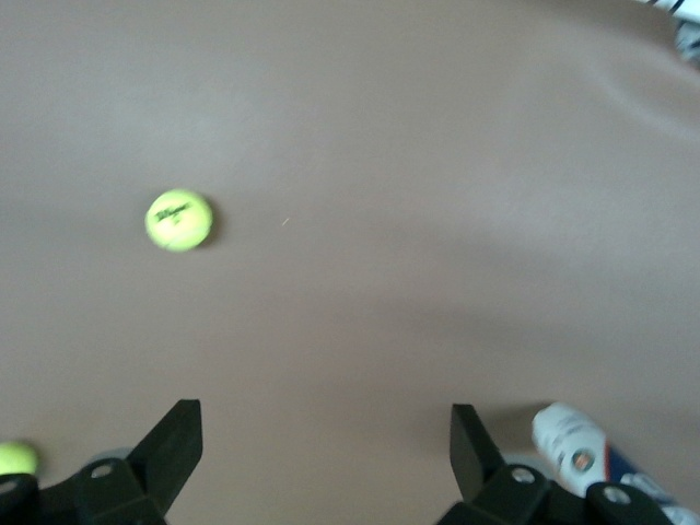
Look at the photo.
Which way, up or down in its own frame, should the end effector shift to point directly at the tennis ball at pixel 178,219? up
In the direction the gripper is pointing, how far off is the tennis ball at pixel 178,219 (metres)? roughly 0.318m
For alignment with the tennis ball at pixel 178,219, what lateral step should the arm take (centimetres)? left: 18.6cm
